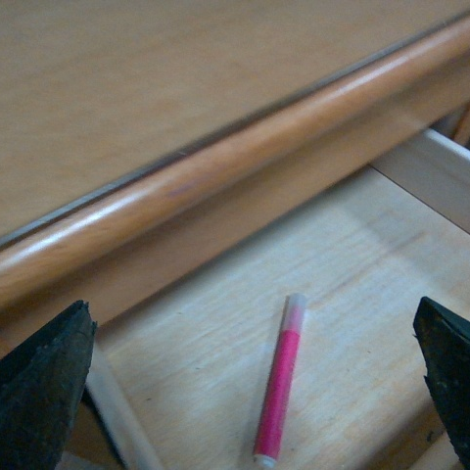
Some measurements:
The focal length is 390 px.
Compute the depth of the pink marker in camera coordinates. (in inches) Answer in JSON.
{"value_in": 11.4}
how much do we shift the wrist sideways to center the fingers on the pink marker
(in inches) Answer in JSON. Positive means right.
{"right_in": 1.6}
